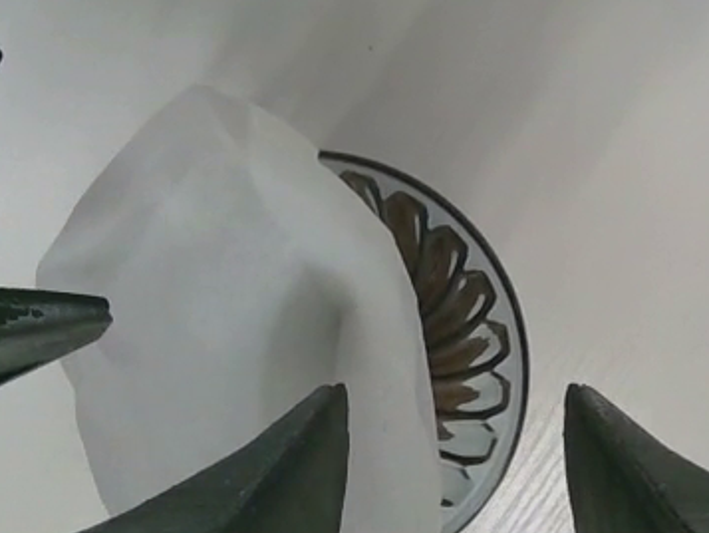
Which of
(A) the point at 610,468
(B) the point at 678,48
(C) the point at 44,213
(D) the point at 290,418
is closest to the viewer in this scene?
(A) the point at 610,468

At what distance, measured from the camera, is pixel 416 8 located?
0.347 meters

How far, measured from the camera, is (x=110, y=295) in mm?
180

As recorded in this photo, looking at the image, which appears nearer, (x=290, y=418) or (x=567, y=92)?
(x=290, y=418)

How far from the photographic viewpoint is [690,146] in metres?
0.338

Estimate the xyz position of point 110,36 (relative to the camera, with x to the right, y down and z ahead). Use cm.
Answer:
(-10.4, -9.9, 35.9)

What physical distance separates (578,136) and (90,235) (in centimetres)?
23.3

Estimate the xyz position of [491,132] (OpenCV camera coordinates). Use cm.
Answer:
(6.2, -6.0, 34.6)

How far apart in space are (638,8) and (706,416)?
7.41 inches

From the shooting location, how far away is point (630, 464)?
95 mm

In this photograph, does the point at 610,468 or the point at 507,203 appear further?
the point at 507,203

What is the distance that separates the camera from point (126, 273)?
179mm

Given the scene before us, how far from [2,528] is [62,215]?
0.144 meters

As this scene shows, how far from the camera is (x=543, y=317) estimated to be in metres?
0.346

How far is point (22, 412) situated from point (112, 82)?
0.152 meters

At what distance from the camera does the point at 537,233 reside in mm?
345

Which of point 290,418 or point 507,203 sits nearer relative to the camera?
point 290,418

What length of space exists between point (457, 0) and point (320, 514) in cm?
27.8

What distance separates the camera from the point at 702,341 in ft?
1.115

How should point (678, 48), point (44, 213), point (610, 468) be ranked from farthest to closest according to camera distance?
point (44, 213)
point (678, 48)
point (610, 468)

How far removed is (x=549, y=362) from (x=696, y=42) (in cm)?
15.9

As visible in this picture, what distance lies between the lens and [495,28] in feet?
1.130

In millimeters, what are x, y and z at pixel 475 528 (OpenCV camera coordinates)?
(56, 121, 350)
